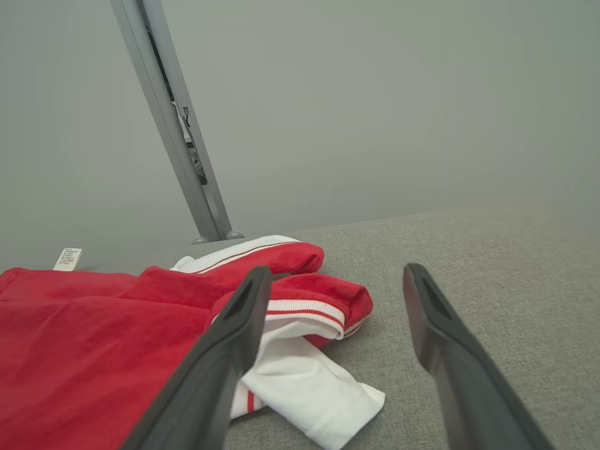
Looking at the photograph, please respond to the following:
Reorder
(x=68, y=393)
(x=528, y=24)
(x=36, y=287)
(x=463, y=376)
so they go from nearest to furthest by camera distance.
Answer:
(x=463, y=376) → (x=68, y=393) → (x=36, y=287) → (x=528, y=24)

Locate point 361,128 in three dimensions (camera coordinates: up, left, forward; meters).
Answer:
(0.180, -0.114, 0.605)

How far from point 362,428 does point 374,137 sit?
0.53 meters

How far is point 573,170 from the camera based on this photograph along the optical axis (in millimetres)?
612

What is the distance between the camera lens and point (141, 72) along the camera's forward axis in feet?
1.91

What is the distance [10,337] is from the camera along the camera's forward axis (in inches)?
10.82

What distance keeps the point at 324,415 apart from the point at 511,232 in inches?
10.83

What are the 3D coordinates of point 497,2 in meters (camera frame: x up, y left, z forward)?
(0.362, -0.319, 0.491)

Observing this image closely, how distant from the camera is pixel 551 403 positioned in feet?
0.55

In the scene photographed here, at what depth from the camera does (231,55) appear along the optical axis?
564 millimetres

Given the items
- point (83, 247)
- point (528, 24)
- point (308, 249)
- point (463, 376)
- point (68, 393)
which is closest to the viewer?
point (463, 376)

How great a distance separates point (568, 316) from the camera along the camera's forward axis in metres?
0.21

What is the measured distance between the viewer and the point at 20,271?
40.3 cm

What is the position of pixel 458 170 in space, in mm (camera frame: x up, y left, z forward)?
(109, -315, 630)

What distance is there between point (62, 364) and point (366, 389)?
0.21m

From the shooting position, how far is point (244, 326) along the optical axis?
8.7 cm

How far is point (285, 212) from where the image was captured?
0.70 metres

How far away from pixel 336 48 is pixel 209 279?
1.513 feet

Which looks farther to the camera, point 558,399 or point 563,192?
point 563,192

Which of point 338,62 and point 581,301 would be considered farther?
point 338,62

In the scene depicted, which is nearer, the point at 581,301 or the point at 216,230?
the point at 581,301

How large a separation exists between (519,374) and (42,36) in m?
0.78

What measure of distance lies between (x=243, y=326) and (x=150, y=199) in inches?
26.63
